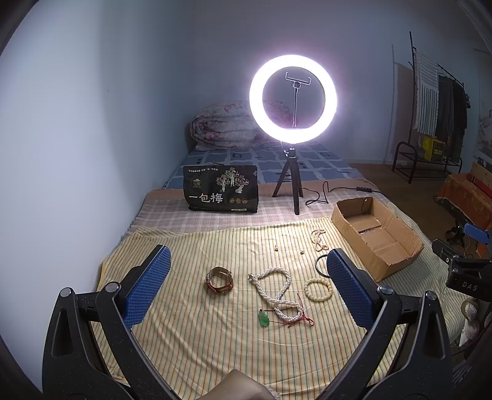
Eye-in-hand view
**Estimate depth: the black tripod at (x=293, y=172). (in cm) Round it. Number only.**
58

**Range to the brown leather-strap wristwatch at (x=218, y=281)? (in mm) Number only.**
372

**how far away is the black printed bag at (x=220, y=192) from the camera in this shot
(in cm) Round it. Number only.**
58

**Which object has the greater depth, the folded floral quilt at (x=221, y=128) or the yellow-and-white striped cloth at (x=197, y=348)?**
folded floral quilt

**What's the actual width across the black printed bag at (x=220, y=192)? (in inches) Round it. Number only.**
6

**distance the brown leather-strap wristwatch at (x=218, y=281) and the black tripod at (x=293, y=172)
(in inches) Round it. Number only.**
15

